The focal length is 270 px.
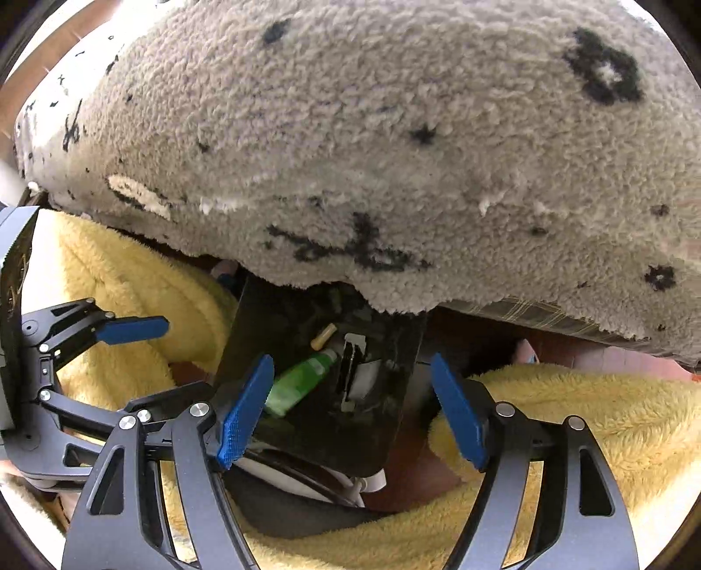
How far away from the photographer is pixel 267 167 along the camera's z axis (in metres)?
0.107

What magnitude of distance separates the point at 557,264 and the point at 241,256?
218mm

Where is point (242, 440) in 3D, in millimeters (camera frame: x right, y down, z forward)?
(-36, 51, 75)

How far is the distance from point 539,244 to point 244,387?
0.443 feet

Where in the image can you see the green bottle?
(302, 382)

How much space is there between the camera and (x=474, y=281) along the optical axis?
0.143 metres

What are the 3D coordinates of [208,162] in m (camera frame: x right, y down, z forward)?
(-0.071, -0.063, 0.112)

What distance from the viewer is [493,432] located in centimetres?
6.6

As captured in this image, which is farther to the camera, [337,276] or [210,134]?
[337,276]

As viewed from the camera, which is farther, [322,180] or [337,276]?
[337,276]

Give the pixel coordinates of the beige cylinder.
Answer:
[323,336]

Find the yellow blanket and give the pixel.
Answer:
(592, 417)

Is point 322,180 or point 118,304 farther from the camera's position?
point 118,304

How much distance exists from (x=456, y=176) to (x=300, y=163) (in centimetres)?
6.1

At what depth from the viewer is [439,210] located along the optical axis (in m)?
0.103

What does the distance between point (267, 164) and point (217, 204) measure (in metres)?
0.060

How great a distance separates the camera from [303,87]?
0.068 meters

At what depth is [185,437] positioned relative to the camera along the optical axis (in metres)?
0.057

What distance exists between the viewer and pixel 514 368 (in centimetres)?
25.4

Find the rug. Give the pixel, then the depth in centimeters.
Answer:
[394,154], 8.5 centimeters

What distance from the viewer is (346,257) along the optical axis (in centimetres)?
16.0
